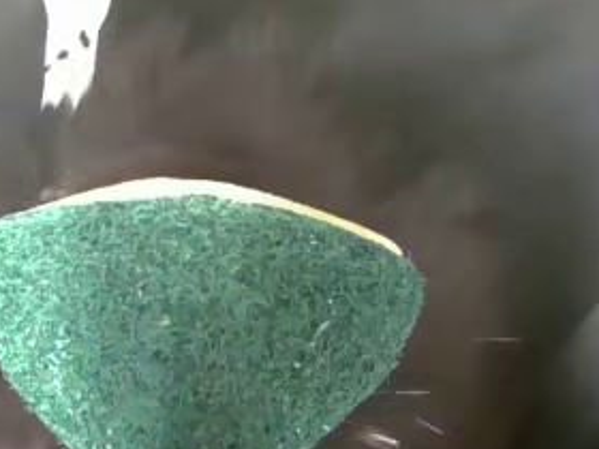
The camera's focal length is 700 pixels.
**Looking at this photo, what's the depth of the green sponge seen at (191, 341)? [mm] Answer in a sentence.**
Relative to the camera, the green sponge seen at (191, 341) sits at a depth of 78 mm.

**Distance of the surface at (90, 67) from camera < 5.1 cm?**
Nope.

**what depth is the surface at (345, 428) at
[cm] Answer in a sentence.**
Measured from the camera, the surface at (345, 428) is 12.4 cm away.

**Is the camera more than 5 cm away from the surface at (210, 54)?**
Yep.

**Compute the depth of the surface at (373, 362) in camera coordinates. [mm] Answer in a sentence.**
The distance between the lens and the surface at (373, 362) is 90 mm.

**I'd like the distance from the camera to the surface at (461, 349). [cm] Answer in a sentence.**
From the lens, the surface at (461, 349) is about 12.6 cm away.

